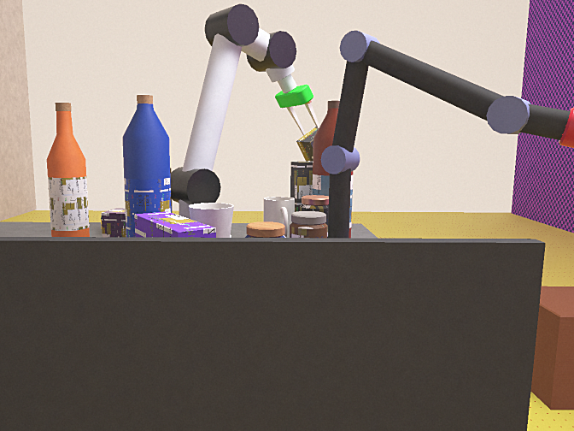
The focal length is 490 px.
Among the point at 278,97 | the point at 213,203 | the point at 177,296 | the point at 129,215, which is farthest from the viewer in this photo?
the point at 278,97

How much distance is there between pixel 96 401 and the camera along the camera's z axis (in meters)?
0.52

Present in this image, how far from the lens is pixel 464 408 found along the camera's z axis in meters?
0.54

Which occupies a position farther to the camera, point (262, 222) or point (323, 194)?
point (323, 194)

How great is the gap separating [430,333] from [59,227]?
78.6cm

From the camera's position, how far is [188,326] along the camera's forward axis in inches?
20.00

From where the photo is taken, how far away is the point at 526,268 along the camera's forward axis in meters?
0.52

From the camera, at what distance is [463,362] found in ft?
1.74

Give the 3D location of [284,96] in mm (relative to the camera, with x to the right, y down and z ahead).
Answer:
(-7, -329, 1357)

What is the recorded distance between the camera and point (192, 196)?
1127 millimetres

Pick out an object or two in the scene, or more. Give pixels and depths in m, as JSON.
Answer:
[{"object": "bottle", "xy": [145, 164], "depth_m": 0.901}]

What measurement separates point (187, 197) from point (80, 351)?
64.4cm

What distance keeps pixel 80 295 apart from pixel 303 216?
0.39 m

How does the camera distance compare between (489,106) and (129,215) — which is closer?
(489,106)

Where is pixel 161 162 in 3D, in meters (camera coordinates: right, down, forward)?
(-0.238, -0.099, 0.917)

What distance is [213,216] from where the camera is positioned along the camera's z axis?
0.92 metres

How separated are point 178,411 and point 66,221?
0.61 metres

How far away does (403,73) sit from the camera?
2.688 feet
